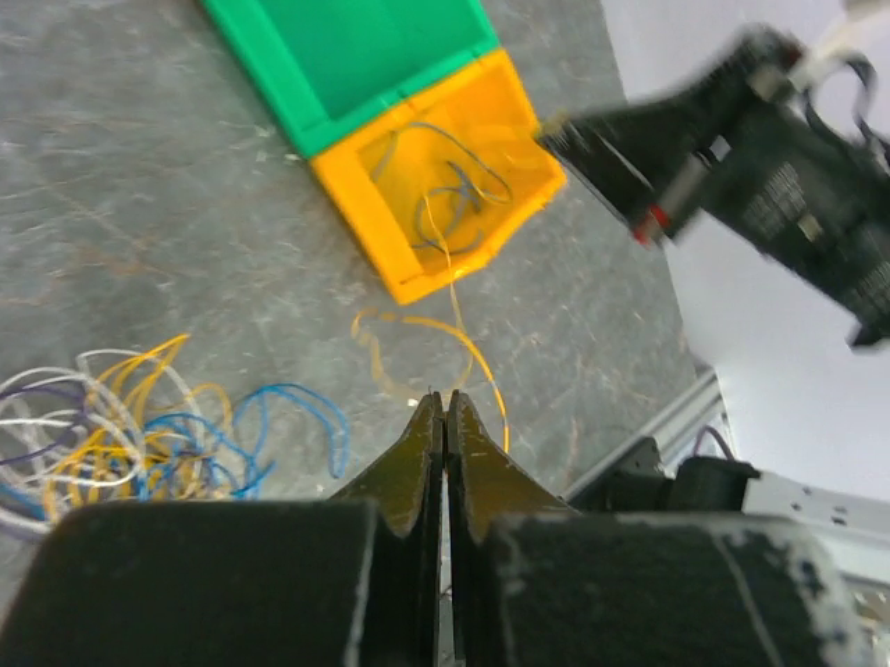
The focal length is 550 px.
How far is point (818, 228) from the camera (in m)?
0.23
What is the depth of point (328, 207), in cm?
40.2
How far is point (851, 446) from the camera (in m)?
0.69
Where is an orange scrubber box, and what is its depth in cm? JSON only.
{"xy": [376, 193], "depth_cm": 37.4}
